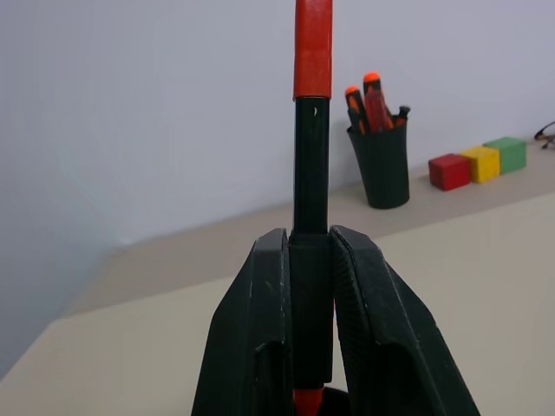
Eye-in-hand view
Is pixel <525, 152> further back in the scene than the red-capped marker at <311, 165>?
yes
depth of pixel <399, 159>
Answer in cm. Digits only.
46.4
